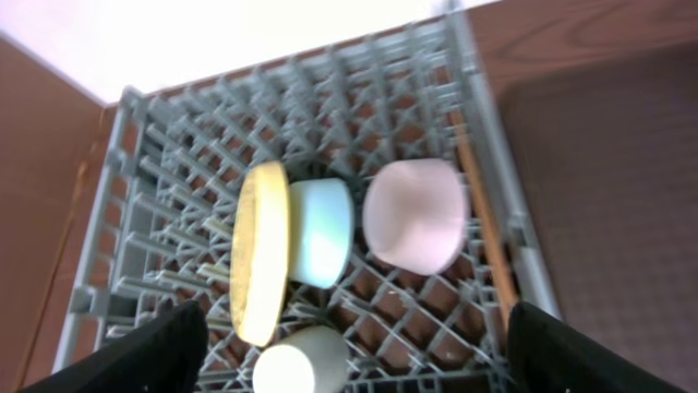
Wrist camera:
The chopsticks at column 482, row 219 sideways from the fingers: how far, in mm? Something like 144 mm to the right.
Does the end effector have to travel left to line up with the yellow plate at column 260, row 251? yep
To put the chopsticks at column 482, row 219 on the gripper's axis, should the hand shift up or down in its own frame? For pointing at the chopsticks at column 482, row 219, the required vertical shift in the end effector's frame is down.
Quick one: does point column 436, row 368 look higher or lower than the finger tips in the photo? In the photo, point column 436, row 368 appears lower than the finger tips.
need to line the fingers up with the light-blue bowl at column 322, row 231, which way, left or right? Should be left.
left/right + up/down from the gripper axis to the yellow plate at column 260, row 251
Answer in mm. The sideways and vertical offset from the gripper's axis to the yellow plate at column 260, row 251 is 73 mm to the left and 93 mm down.
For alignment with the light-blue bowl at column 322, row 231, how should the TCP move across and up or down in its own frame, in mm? It's 27 mm to the left and 101 mm down in the gripper's frame.
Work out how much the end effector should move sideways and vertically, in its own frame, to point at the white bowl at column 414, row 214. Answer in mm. The alignment correction needed for the white bowl at column 414, row 214 in gripper coordinates is 56 mm to the right and 79 mm down.
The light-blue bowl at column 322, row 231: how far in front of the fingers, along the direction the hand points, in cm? It's 21.0 cm.
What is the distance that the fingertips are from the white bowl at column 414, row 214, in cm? Estimated at 22.5 cm.
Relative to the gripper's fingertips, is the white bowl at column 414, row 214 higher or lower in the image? The white bowl at column 414, row 214 is higher in the image.
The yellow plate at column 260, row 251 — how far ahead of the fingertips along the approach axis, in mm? Close to 166 mm.
